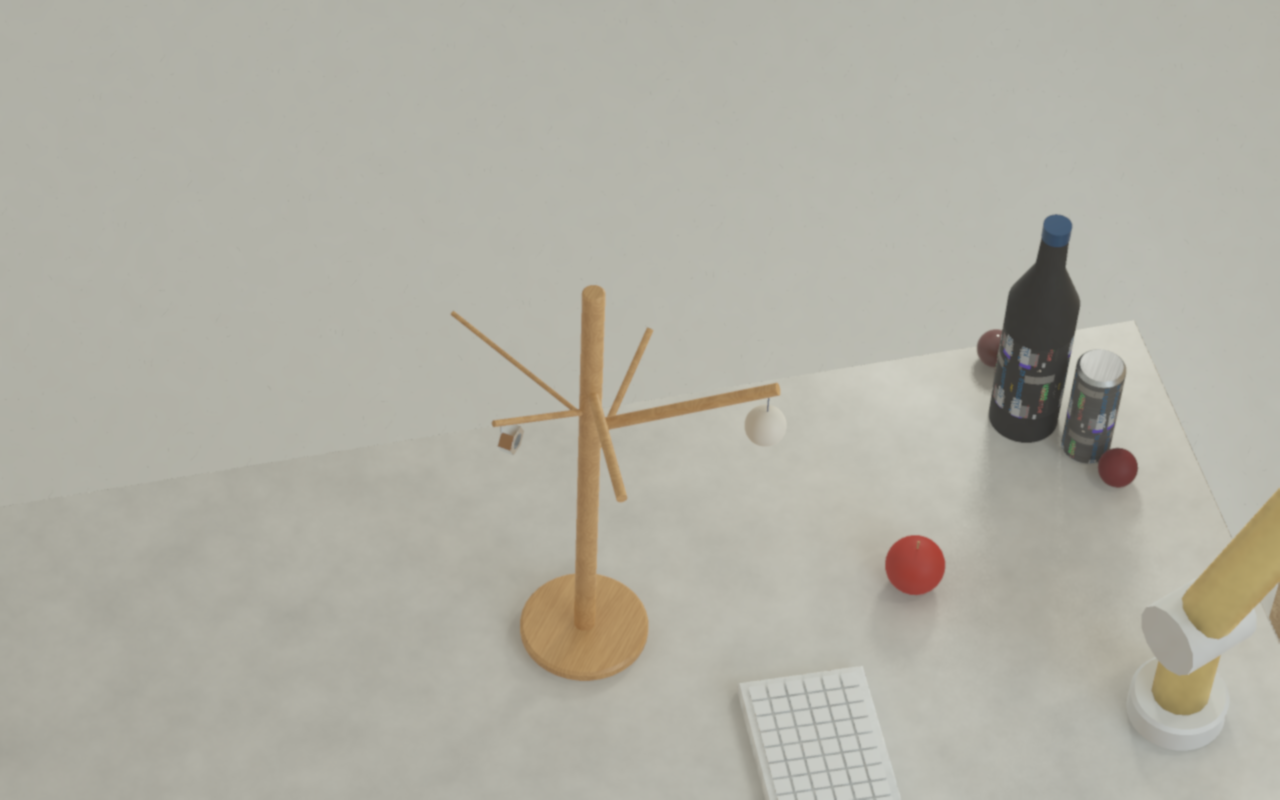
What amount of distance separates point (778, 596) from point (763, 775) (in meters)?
0.233

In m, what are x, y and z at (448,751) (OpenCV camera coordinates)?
(-0.190, 0.349, 3.313)

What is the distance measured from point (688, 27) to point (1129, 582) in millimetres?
1701

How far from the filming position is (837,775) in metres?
3.288

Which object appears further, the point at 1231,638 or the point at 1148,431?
the point at 1148,431

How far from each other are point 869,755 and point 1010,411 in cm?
46.0

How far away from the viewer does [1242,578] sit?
3.100 metres

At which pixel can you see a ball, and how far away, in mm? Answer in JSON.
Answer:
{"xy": [1117, 467], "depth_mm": 3527}

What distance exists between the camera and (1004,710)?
11.042 ft

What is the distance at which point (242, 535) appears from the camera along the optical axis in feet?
11.423

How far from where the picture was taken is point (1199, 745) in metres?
3.335

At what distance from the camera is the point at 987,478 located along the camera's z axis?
11.684 ft

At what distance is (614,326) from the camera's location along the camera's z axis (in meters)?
4.554

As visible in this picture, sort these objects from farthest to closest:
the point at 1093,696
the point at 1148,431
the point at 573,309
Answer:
the point at 573,309, the point at 1148,431, the point at 1093,696

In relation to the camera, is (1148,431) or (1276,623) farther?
(1276,623)

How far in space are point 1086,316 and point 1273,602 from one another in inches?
21.53

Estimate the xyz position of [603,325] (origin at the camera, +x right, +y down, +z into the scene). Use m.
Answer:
(-0.033, -0.068, 3.052)

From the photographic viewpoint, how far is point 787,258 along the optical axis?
15.241 feet
